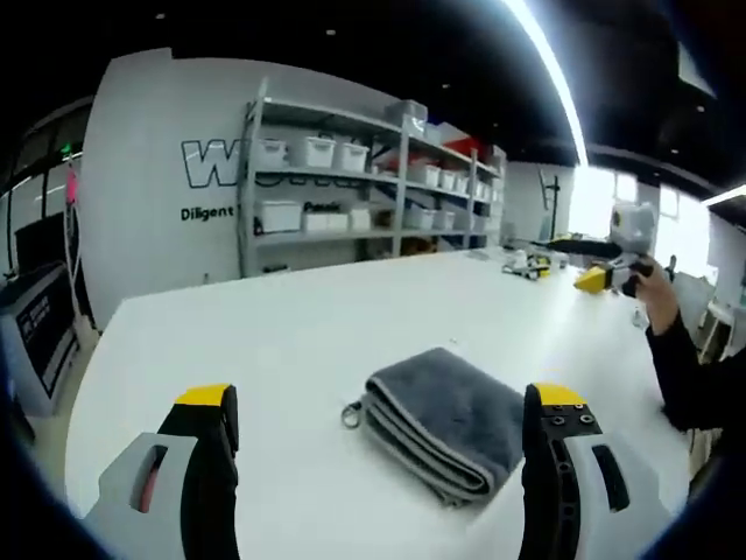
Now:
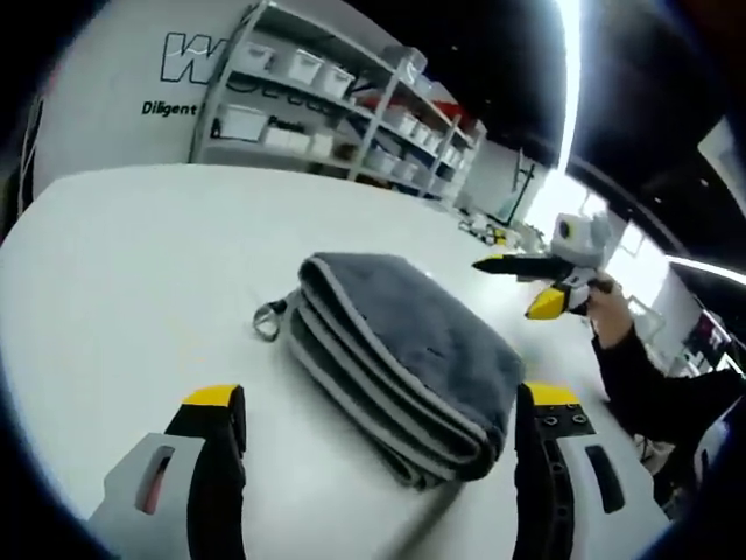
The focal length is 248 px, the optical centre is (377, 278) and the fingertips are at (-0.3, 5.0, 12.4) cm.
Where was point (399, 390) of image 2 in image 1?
[434, 451]
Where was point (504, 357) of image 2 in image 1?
[516, 410]
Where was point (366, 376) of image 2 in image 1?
[414, 444]
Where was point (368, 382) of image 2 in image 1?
[419, 448]
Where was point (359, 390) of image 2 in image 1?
[411, 453]
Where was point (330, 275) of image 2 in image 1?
[385, 389]
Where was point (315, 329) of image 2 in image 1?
[380, 420]
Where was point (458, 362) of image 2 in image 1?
[476, 423]
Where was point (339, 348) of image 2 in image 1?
[396, 429]
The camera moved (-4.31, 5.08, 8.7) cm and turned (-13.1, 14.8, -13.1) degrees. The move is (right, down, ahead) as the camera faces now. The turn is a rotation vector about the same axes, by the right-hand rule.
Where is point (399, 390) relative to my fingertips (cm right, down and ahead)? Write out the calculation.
Match in image 1: (434, 451)
Lens distortion: too large to triangulate
Estimated depth ≈ 12.4 cm
Right of the camera ≈ 1.2 cm
Down from the camera ≈ 6.0 cm
From the fingertips = (right, down, depth) - fingertips = (1.2, 6.0, 12.4) - (-0.3, 5.0, 12.4) = (1.5, 1.0, 0.0) cm
Is that point where the fingertips would close? maybe
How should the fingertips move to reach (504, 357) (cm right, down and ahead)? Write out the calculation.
Match in image 1: (516, 410)
Lens distortion: too large to triangulate
Estimated depth ≈ 18.6 cm
Right of the camera ≈ 11.0 cm
Down from the camera ≈ 6.8 cm
From the fingertips = (right, down, depth) - fingertips = (11.0, 6.8, 18.6) - (-0.3, 5.0, 12.4) = (11.3, 1.8, 6.2) cm
Is that point where the fingertips would close? no
